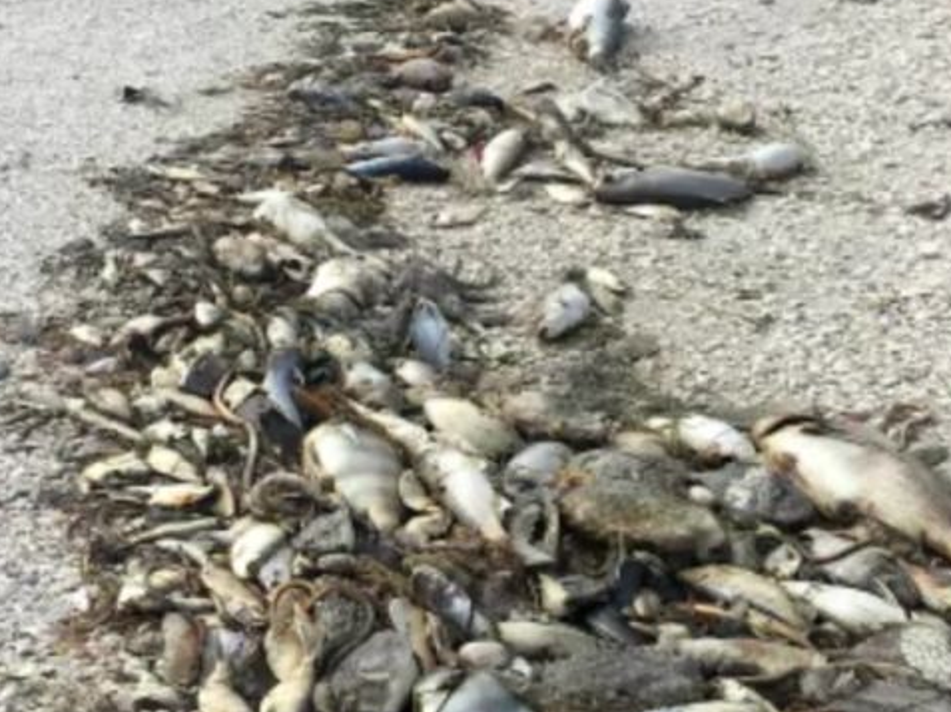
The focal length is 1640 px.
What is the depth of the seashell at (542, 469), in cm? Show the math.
Edges: (504, 466), (568, 465)
True span ≈ 13.2 cm
Apparent span = √((568 − 504)² + (466 − 465)²) = 64 px
Depth = focal length × true span ÷ apparent span = 1640 × 13.2 ÷ 64 = 338.2 cm
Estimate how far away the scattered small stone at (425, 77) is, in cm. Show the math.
Edges: (389, 71), (454, 77)
True span ≈ 23.5 cm
Apparent span = √((454 − 389)² + (77 − 71)²) = 65 px
Depth = focal length × true span ÷ apparent span = 1640 × 23.5 ÷ 65 = 592.9 cm
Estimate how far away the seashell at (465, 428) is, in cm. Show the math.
Edges: (422, 402), (519, 443)
True span ≈ 22.9 cm
Apparent span = √((519 − 422)² + (443 − 402)²) = 105 px
Depth = focal length × true span ÷ apparent span = 1640 × 22.9 ÷ 105 = 357.7 cm
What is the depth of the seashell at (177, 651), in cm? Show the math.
Edges: (183, 613), (176, 690)
True span ≈ 13.5 cm
Apparent span = √((183 − 176)² + (690 − 613)²) = 77 px
Depth = focal length × true span ÷ apparent span = 1640 × 13.5 ÷ 77 = 287.5 cm
